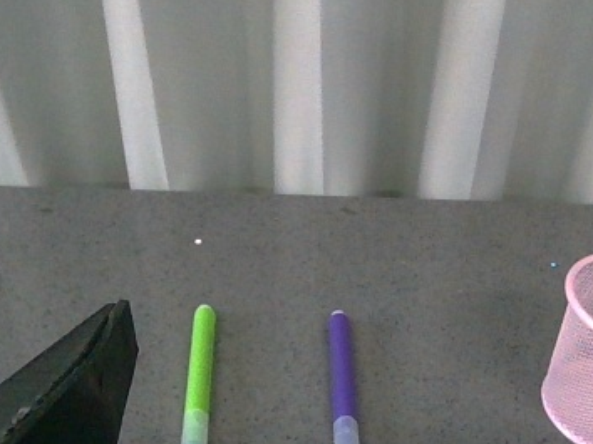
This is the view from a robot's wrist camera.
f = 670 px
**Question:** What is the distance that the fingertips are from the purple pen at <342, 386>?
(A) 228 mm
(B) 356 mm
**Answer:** (B) 356 mm

